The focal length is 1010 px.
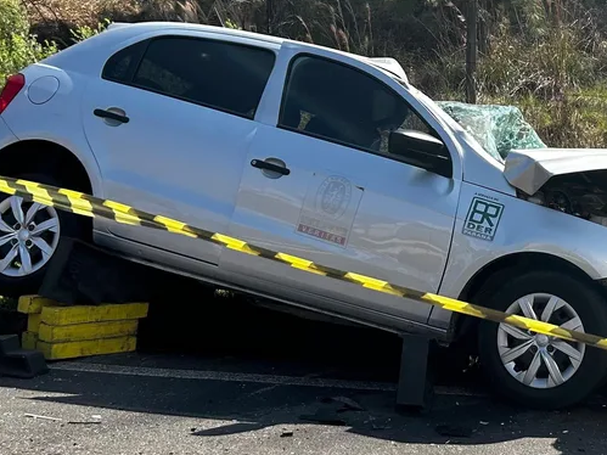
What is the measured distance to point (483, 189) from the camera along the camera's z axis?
17.9 feet

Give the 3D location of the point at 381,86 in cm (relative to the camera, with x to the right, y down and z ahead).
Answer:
(45, -81, 580)

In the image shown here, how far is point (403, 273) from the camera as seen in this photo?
5.50m

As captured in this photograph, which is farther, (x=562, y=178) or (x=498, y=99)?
(x=498, y=99)

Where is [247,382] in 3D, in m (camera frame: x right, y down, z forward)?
(-0.31, 0.87, 5.74)

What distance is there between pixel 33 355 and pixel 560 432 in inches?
114

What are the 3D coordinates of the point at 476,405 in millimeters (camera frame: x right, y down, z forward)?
(929, 960, 5376)

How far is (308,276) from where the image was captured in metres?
5.60

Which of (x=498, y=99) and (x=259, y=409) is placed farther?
(x=498, y=99)

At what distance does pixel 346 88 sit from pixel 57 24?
10113 mm

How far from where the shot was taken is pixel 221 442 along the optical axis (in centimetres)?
468

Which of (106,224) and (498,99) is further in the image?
(498,99)

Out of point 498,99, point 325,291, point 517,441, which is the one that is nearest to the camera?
point 517,441

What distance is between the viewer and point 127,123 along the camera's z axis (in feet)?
19.6

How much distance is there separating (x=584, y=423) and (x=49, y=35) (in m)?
11.4

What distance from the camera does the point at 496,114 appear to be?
6.95 metres

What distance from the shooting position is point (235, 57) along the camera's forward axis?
6.05 meters

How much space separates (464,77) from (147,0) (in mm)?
4749

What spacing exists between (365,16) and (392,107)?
23.2ft

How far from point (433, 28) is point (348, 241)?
781cm

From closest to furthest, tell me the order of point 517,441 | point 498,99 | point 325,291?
point 517,441 → point 325,291 → point 498,99

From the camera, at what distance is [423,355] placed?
16.9 ft

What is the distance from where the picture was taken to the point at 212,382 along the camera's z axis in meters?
5.72
